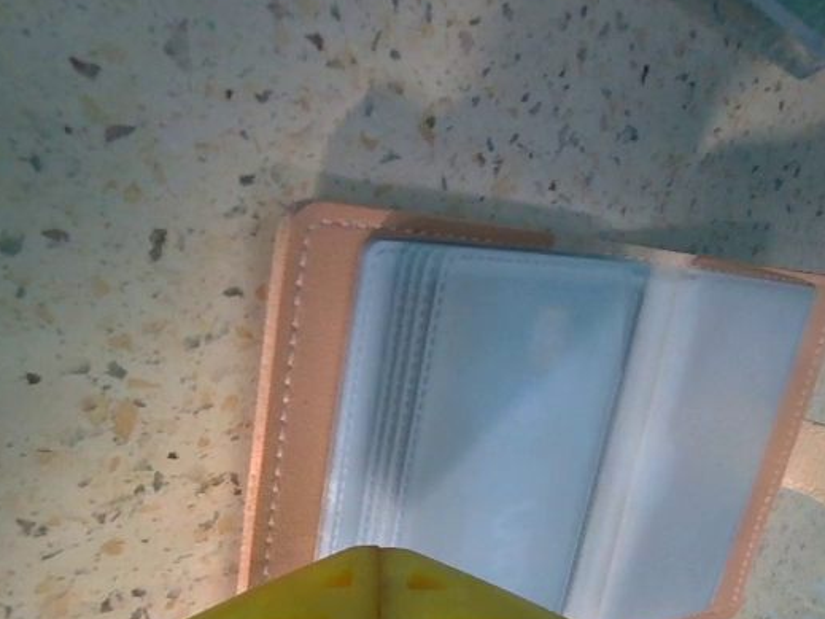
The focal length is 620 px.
Operator: What's the planar correction from the current tool axis to the card holder at (530, 436)?
A. 2.8 cm right; 0.7 cm up B. 2.8 cm left; 0.7 cm up
Robot: A
Operator: Tell me how much farther the gripper must advance to line up with the card holder at (530, 436).
A. 2.9 cm B. 5.9 cm C. 12.0 cm D. 1.4 cm
Robot: A
